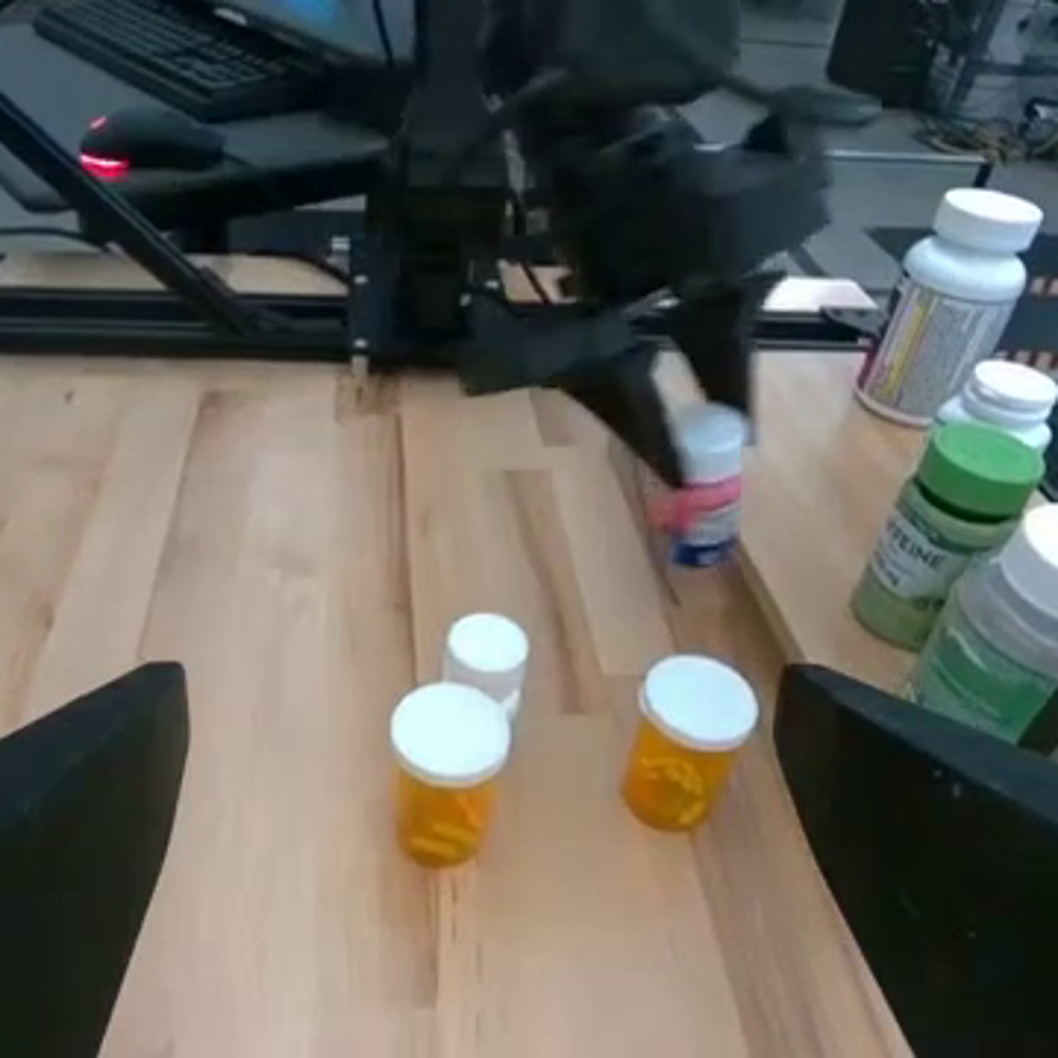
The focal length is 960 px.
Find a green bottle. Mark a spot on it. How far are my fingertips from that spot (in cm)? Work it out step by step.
Where the fingertips would meet: pixel (497, 699), depth ≈ 10.9 cm
Green bottle: pixel (962, 498), depth ≈ 39.6 cm
Ahead = object depth - fingertip depth = 39.6 - 10.9 = 28.7 cm
Right of the fingertips ≈ 22.2 cm
Down from the fingertips ≈ -3.4 cm
Distance = √(ahead² + right² + down²) = √(28.7² + 22.2² + (-3.4)²) = 36.4 cm
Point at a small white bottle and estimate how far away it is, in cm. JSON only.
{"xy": [709, 427], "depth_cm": 42.5}
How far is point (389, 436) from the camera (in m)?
0.637
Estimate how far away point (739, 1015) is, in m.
0.352
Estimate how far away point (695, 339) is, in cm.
43.6
